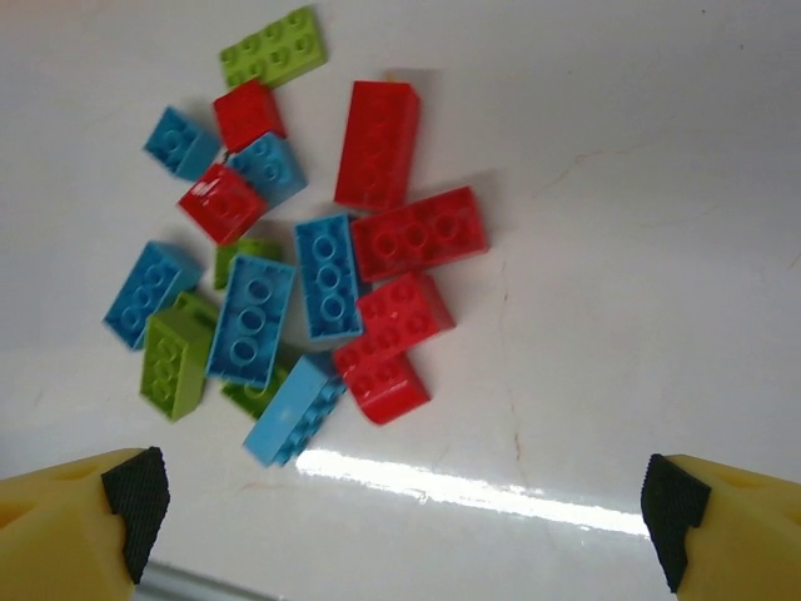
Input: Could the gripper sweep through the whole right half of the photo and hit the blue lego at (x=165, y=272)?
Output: no
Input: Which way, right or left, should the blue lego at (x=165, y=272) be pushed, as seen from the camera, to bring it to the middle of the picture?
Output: right
